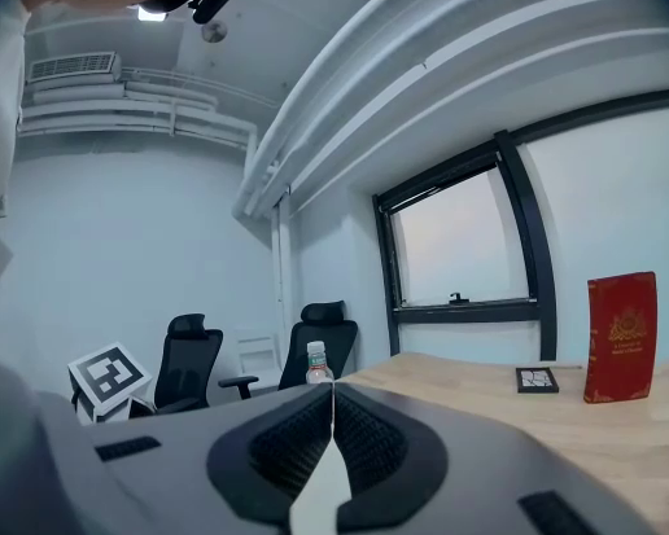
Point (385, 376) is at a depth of 0.64 m.
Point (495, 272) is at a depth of 0.86 m.
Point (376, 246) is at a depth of 1.37 m.
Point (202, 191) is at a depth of 1.74 m.
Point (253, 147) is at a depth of 1.60 m.
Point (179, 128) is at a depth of 1.37 m.
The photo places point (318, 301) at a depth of 1.57 m.
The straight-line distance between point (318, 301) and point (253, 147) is 1.53 m.
